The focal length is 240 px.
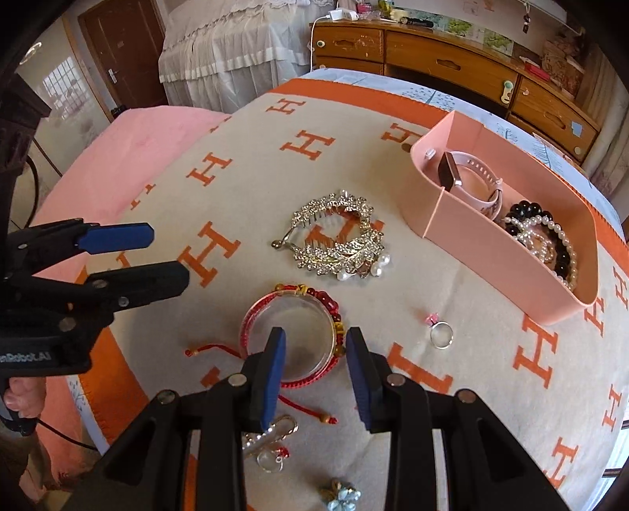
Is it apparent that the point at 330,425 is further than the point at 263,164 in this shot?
No

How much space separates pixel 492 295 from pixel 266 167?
8.74 inches

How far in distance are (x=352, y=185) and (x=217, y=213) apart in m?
0.12

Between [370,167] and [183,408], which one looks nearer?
[183,408]

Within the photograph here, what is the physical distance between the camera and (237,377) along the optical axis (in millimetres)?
76

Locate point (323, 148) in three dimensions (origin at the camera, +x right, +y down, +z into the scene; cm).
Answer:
(0.9, -10.8, 22.6)

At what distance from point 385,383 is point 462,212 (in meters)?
0.10

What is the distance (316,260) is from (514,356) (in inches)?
6.04

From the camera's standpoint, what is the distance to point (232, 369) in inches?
5.17

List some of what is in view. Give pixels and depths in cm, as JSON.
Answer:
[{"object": "blanket", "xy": [243, 197], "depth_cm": 20.4}, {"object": "watch", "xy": [468, 185], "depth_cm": 18.2}, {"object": "pink tray", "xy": [492, 244], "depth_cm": 11.6}]

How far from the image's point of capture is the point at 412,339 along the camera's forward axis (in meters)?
0.13

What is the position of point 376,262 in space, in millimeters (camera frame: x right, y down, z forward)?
(40, 5, 151)

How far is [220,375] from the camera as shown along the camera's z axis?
13.0cm

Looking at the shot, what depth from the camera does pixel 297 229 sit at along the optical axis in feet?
0.58

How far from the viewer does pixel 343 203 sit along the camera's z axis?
181 millimetres

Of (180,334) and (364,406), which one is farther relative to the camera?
(180,334)

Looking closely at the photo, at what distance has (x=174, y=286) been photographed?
103 millimetres

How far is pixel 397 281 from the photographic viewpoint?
14.8 cm
